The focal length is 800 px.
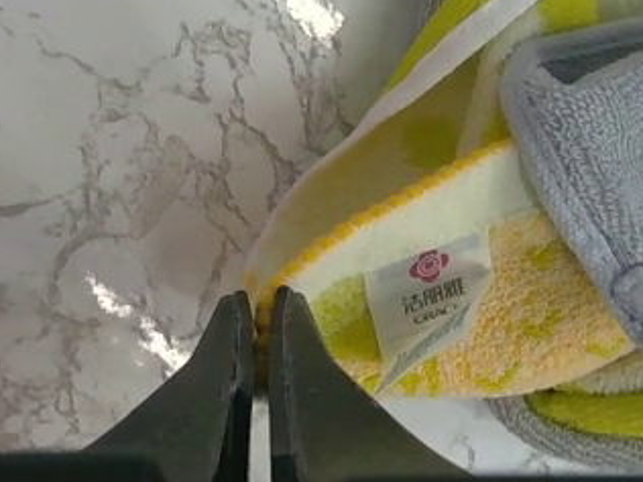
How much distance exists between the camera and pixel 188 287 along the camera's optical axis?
199 mm

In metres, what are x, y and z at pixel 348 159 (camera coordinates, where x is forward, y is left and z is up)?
(0.179, -0.006, 0.018)

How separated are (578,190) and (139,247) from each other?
0.328 ft

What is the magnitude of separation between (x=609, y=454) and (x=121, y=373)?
124mm

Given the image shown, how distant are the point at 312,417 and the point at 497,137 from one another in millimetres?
100

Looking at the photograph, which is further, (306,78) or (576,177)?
(306,78)

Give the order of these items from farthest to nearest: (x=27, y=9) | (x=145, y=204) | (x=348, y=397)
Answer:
(x=145, y=204) > (x=27, y=9) > (x=348, y=397)

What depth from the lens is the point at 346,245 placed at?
0.518 ft

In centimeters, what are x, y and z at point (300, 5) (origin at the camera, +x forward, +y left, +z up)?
(18.6, 0.5, 5.6)

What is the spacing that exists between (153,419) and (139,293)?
4.39 inches

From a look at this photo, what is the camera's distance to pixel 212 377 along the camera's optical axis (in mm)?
100

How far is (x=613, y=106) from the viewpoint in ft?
0.542

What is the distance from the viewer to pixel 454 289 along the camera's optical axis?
0.580 ft

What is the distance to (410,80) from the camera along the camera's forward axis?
17.5cm

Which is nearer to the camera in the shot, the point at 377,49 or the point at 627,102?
the point at 627,102

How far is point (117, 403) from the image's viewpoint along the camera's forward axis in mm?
202

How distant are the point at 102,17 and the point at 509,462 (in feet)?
0.617

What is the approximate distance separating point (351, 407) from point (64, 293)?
0.379 feet

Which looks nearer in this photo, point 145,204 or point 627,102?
point 627,102

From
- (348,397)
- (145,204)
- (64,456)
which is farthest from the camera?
(145,204)

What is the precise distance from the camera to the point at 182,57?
0.588 ft

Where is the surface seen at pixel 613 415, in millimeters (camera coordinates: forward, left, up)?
(196, -69, -42)

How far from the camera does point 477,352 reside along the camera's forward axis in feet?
0.611
